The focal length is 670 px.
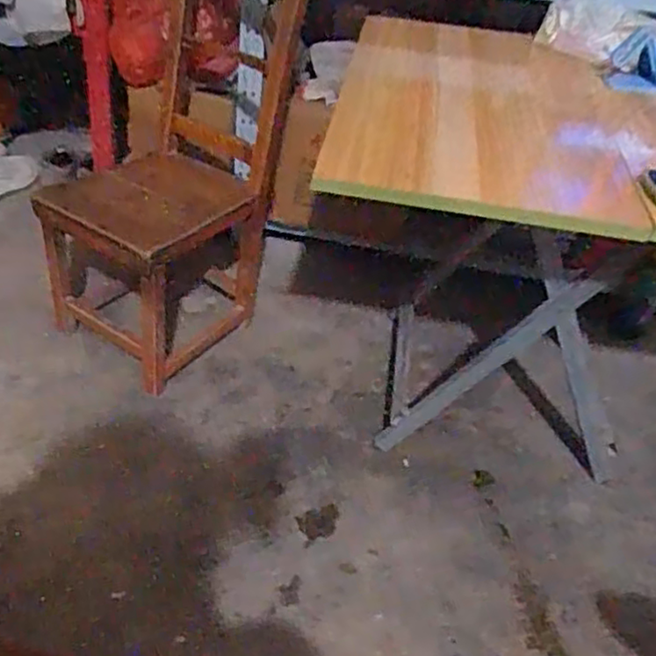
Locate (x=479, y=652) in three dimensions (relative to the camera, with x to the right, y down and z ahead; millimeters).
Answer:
(198, 430, 885)

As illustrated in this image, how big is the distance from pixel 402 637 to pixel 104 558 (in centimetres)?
43.2

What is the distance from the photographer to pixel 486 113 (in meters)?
1.194

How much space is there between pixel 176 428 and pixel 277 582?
32.5cm

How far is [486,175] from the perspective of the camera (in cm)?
124.3

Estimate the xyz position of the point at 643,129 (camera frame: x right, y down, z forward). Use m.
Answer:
(0.455, -0.286, 1.089)

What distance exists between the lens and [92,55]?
150.0 centimetres

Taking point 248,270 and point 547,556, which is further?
point 248,270

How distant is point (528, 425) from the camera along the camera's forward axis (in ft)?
4.075

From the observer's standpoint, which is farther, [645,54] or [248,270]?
[248,270]

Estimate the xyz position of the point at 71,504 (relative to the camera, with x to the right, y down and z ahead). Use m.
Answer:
(-0.399, 0.275, 0.985)

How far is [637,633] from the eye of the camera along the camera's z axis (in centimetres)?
93.8

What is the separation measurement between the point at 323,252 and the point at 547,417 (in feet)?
1.967

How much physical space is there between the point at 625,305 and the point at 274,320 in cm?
73.1

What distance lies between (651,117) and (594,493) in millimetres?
576

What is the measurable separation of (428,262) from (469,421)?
0.408 meters

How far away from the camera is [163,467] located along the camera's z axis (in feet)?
3.434

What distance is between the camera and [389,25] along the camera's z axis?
1220 millimetres

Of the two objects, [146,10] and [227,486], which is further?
[146,10]

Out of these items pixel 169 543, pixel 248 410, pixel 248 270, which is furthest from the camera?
pixel 248 270

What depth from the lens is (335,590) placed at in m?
0.937

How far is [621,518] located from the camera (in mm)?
1092

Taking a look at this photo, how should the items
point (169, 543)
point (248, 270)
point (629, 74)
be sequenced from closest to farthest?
point (169, 543) → point (629, 74) → point (248, 270)
